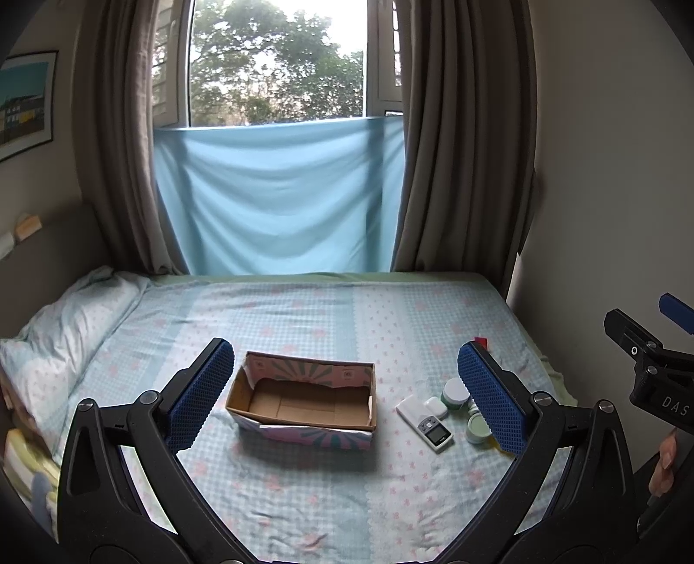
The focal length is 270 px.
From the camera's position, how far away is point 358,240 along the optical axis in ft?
4.258

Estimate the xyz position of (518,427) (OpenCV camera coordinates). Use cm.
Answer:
(5.5, 5.2, 6.2)

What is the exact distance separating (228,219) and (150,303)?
554 mm

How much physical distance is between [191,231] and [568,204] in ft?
5.589

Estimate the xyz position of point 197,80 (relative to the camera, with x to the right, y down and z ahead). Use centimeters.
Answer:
(-71.8, -88.7, 90.2)

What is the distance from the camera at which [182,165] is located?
1061mm

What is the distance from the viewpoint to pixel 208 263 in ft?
4.341

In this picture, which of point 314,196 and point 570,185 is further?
point 314,196

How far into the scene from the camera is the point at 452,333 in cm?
79.4

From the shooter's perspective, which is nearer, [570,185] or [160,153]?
[570,185]

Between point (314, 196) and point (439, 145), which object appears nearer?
point (439, 145)

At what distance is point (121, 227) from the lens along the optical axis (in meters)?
0.954

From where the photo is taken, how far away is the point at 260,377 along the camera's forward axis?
0.646 meters

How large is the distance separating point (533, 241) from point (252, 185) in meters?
1.273

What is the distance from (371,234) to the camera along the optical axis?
4.227 feet

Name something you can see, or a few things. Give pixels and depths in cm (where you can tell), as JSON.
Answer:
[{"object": "empty cardboard box", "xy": [304, 401], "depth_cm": 59.8}, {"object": "white remote", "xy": [425, 423], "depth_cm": 52.7}, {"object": "pillow", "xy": [70, 330]}, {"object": "blue cloth", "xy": [278, 200], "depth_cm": 117.9}]

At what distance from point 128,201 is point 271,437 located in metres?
1.109

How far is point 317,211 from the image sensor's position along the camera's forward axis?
3.977 ft
